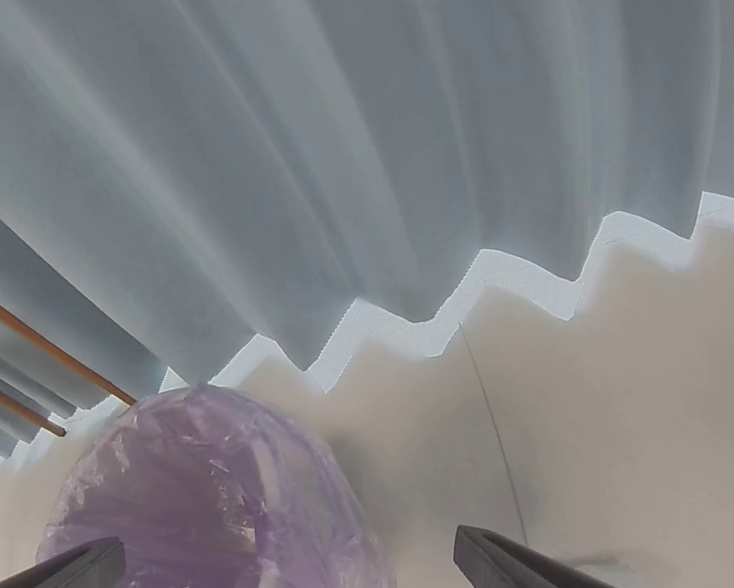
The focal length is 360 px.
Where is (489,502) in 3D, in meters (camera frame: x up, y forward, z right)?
(-0.205, 0.327, 0.134)

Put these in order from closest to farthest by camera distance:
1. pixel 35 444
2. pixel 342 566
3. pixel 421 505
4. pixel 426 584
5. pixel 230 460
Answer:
pixel 342 566 → pixel 230 460 → pixel 426 584 → pixel 421 505 → pixel 35 444

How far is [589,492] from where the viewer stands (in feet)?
0.981

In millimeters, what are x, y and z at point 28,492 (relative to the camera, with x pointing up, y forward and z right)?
(-445, 528, -799)

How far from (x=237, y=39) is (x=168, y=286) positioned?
0.323 metres

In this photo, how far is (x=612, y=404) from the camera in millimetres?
349

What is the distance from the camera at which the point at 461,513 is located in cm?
32.7

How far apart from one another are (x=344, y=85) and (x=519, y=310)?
0.351 meters

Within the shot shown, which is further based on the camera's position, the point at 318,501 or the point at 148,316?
the point at 148,316

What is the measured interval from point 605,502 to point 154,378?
27.24 inches

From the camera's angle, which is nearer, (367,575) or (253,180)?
(367,575)

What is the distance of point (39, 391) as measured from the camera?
55.2cm

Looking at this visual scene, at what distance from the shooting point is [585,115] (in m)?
0.309

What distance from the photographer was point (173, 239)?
1.430ft

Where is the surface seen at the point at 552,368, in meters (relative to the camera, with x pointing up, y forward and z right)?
(-0.079, 0.407, 0.222)

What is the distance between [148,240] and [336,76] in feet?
1.024

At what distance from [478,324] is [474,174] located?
0.630 feet

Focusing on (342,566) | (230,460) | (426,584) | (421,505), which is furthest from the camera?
(421,505)

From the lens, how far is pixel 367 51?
28.8cm

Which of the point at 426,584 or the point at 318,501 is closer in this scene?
the point at 318,501

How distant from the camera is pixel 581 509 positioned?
290 mm

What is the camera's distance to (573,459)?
328 mm

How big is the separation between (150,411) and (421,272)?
1.025ft
